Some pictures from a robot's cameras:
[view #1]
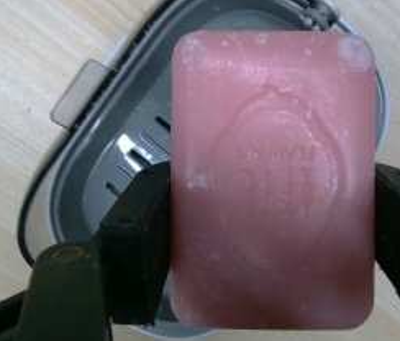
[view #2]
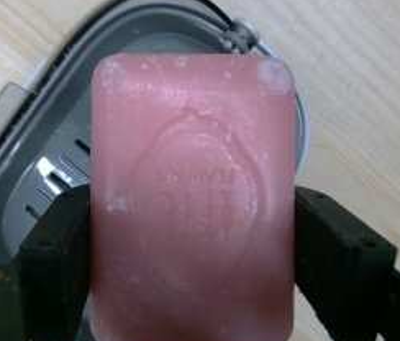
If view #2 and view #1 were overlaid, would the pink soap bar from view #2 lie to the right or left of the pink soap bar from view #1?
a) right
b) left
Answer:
b
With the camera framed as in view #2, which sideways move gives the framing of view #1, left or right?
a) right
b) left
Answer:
b
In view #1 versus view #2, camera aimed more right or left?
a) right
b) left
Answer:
b
